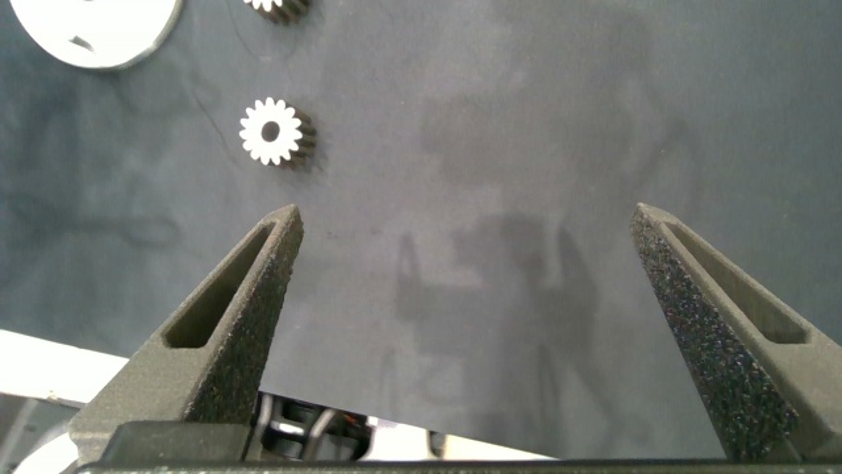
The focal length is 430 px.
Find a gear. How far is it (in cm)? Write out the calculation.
Location: (279, 132)
Edges: (244, 128), (313, 135)
Size in pixels = √((313 - 244)² + (135 - 128)²) = 69 px
True size ≈ 4.4 cm
Distance = focal length · true size / size in pixels = 430 · 4.4 / 69 = 27.4 cm
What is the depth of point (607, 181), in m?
0.27
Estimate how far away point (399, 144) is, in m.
0.28
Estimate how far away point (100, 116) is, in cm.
31.8
